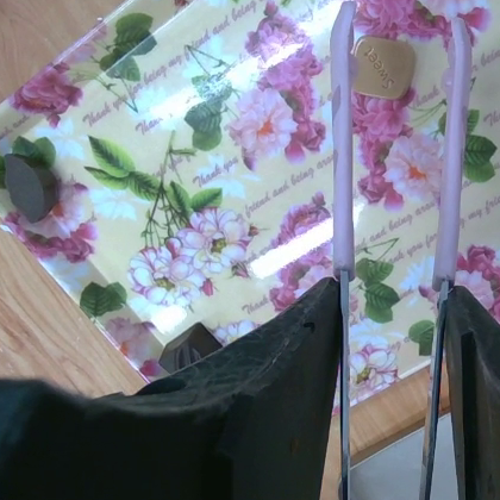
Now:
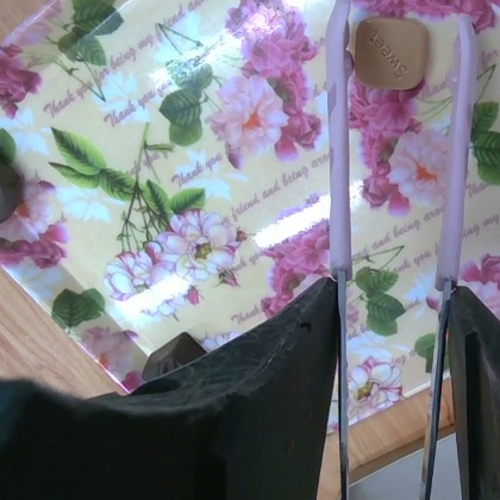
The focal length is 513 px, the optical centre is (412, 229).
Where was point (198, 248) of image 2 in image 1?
[214, 242]
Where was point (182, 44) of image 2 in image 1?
[207, 62]
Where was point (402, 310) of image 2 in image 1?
[397, 298]
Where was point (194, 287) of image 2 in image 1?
[209, 279]
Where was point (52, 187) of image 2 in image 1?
[86, 189]
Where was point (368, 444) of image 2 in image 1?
[366, 431]
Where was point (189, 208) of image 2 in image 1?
[208, 206]
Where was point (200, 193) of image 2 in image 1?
[218, 192]
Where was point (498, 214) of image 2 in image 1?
[480, 209]
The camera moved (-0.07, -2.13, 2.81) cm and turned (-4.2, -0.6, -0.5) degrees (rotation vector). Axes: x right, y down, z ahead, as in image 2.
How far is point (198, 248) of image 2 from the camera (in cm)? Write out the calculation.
In image 1: (214, 242)
Lens distortion: small
Without the rotation = (214, 242) rotated by (4.2, 0.6, 0.5) degrees = (220, 203)
Shift in y = 203 - 248 = -45 px
Pixels from centre = 203 - 229 = -26 px
Depth = (focal length · move down - pixels from centre · move ahead) / shift = (513 · (-2.13) - (-26) · 2.81) / (-45) = (-1092.69 - (-73.06)) / (-45) = -1019.63 / (-45) = 22.7 cm
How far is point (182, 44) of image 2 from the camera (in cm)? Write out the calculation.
In image 1: (207, 62)
Lens distortion: small
Without the rotation = (207, 62) rotated by (4.2, 0.6, 0.5) degrees = (209, 18)
Shift in x = 209 - 182 = 27 px
Pixels from centre = 209 - 412 = -203 px
Depth = (focal length · move right - pixels from centre · move ahead) / shift = (513 · (-0.07) - (-203) · 2.81) / 27 = (-35.91 - (-570.43)) / 27 = 534.52 / 27 = 19.8 cm
